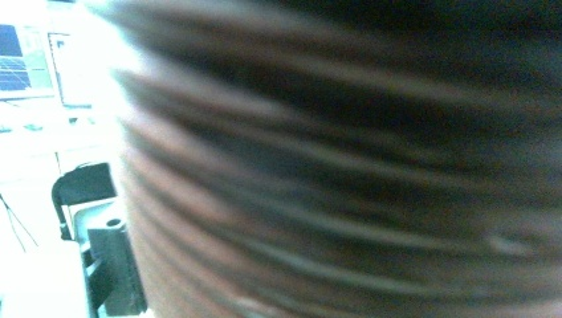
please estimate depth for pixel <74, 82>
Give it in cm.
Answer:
about 140.0 cm
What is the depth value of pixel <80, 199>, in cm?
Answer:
about 94.8 cm
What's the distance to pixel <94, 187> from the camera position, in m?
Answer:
about 0.944 m
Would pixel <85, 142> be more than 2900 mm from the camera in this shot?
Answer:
no
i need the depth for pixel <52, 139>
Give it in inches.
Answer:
about 49.2 in
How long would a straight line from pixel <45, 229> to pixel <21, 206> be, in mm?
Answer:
about 147 mm
